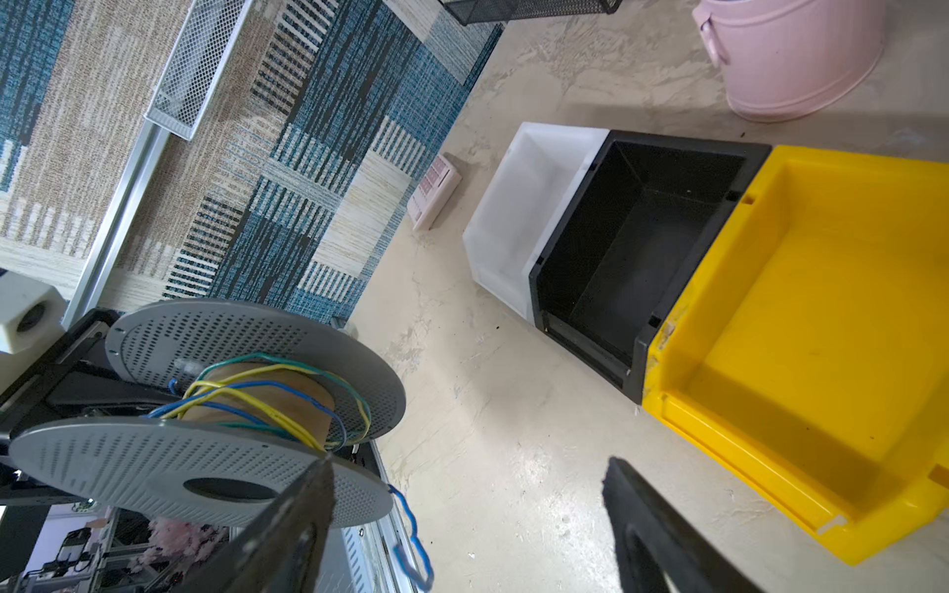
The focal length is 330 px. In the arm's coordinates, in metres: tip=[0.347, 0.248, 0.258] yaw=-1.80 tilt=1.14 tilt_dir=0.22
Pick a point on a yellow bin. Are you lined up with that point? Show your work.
Yellow bin: at (798, 363)
Going straight down, the gripper lands at: (687, 480)
Error right in the picture ≈ 0.086 m
Error up in the picture ≈ 0.065 m
Picture right, in the arm's axes = (cos(yaw), sin(yaw)) = (cos(-1.80), sin(-1.80)) = (-0.227, -0.974)
Picture up, in the arm's axes = (-sin(yaw), cos(yaw)) = (0.974, -0.227)
Move = error right · picture right + error up · picture up = 0.086 · (-0.227, -0.974) + 0.065 · (0.974, -0.227) = (0.044, -0.099) m
Goal = tip + move = (0.347, 0.248) + (0.044, -0.099) = (0.391, 0.149) m
Length of the move = √(0.044² + (-0.099)²) = 0.108 m
Lined up (within 0.02 m)? 0.108 ≥ 0.02, so no
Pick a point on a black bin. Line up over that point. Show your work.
Black bin: at (660, 192)
Going straight down, the gripper lands at: (687, 480)
Error right in the picture ≈ 0.044 m, ignoring height (the point only appears left of the landing spot because of the viewpoint)
Error up in the picture ≈ 0.233 m
Picture right, in the arm's axes = (cos(yaw), sin(yaw)) = (cos(-1.80), sin(-1.80)) = (-0.227, -0.974)
Picture up, in the arm's axes = (-sin(yaw), cos(yaw)) = (0.974, -0.227)
Move = error right · picture right + error up · picture up = 0.044 · (-0.227, -0.974) + 0.233 · (0.974, -0.227) = (0.217, -0.096) m
Goal = tip + move = (0.347, 0.248) + (0.217, -0.096) = (0.564, 0.152) m
Length of the move = √(0.217² + (-0.096)²) = 0.237 m
Lined up before moving (within 0.02 m)? 0.237 ≥ 0.02, so no
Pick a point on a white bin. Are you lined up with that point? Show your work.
White bin: at (551, 153)
Going straight down, the gripper lands at: (687, 480)
Error right in the picture ≈ -0.043 m
Error up in the picture ≈ 0.321 m
Picture right, in the arm's axes = (cos(yaw), sin(yaw)) = (cos(-1.80), sin(-1.80)) = (-0.227, -0.974)
Picture up, in the arm's axes = (-sin(yaw), cos(yaw)) = (0.974, -0.227)
Move = error right · picture right + error up · picture up = -0.043 · (-0.227, -0.974) + 0.321 · (0.974, -0.227) = (0.322, -0.031) m
Goal = tip + move = (0.347, 0.248) + (0.322, -0.031) = (0.669, 0.217) m
Length of the move = √(0.322² + (-0.031)²) = 0.323 m
Lined up (within 0.02 m)? 0.323 ≥ 0.02, so no
